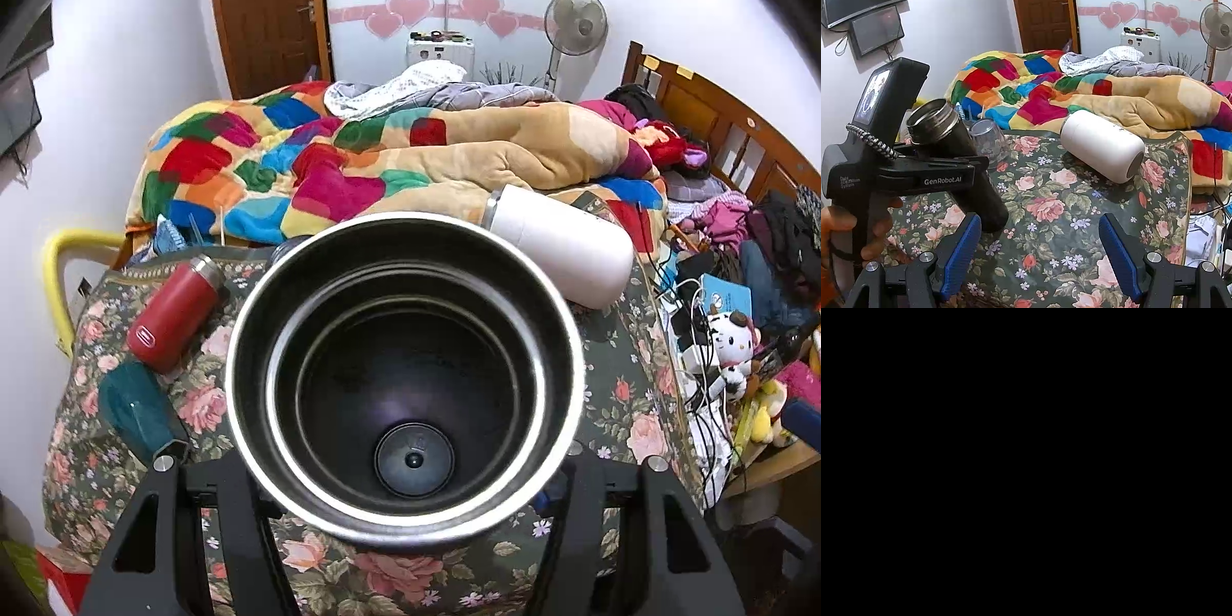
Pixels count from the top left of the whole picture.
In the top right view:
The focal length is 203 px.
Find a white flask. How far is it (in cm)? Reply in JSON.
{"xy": [1102, 148], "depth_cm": 29.1}
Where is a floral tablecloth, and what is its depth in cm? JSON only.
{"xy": [1060, 210], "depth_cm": 30.9}
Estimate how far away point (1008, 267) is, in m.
0.258
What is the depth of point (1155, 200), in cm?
32.1
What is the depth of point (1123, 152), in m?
0.271
